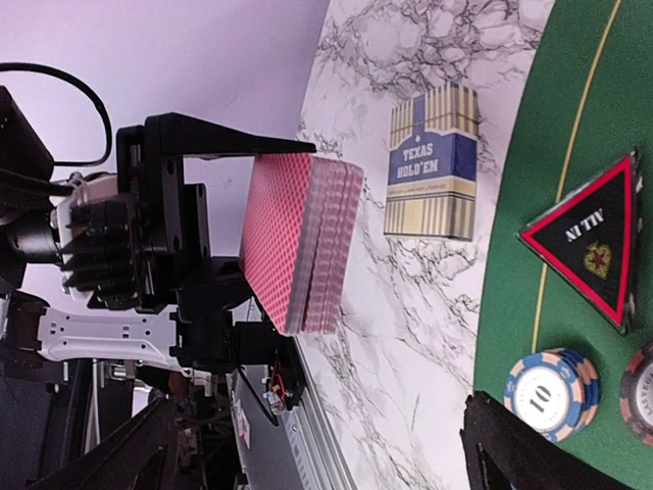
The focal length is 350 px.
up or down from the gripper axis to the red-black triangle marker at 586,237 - up
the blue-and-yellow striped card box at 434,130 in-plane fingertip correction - right by 67 millimetres, then up by 63 millimetres
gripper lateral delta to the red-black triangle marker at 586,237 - right by 101 millimetres
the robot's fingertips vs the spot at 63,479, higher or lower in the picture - higher
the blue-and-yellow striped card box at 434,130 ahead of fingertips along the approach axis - 138 millimetres
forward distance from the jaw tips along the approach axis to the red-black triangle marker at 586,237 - 36 millimetres
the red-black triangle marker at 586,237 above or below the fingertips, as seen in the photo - above
